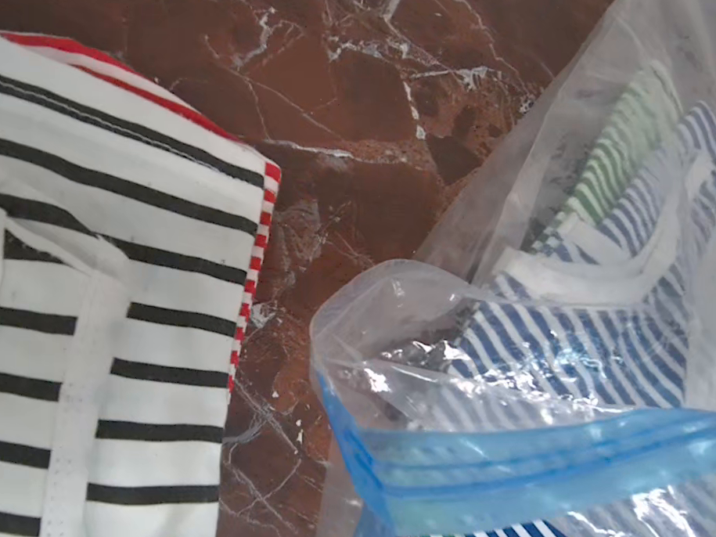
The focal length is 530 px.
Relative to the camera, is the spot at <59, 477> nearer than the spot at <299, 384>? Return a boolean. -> True
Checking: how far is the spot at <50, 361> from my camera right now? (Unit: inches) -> 5.3
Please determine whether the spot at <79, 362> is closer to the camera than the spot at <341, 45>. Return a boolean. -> True
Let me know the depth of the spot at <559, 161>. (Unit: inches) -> 12.1
